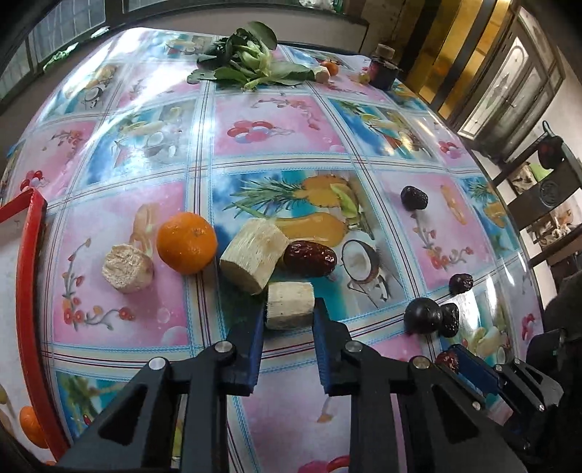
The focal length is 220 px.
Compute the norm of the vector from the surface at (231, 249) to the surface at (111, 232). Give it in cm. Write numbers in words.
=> Eleven centimetres
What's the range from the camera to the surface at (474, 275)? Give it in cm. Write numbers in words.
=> Seventeen centimetres
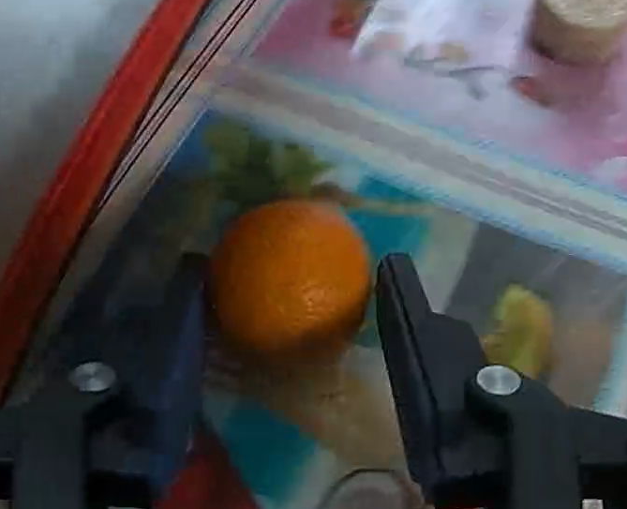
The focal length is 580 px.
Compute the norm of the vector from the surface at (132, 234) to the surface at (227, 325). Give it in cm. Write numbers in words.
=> Five centimetres
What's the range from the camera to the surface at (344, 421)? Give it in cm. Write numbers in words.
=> Thirteen centimetres
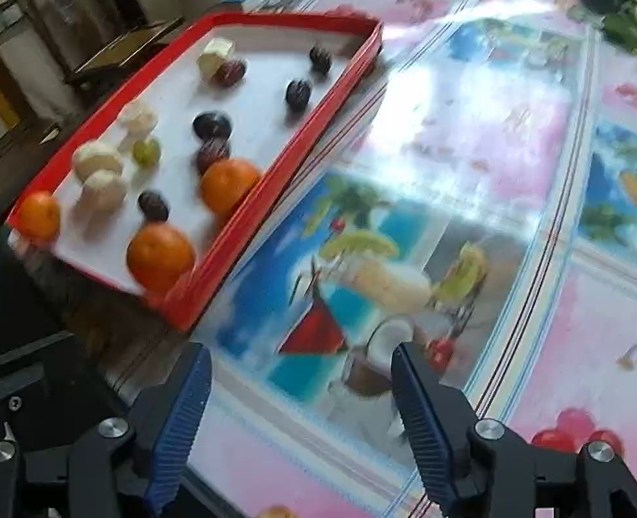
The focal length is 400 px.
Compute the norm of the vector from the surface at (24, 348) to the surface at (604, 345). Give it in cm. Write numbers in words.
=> Twenty-three centimetres
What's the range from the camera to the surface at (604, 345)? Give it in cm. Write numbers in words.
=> Fifteen centimetres
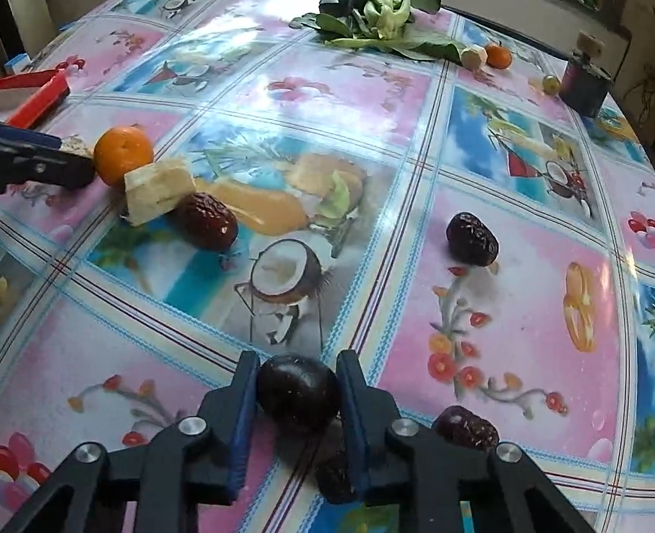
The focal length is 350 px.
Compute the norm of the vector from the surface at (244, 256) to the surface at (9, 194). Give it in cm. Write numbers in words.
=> Twenty centimetres
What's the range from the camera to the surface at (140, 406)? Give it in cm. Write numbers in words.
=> Eleven centimetres
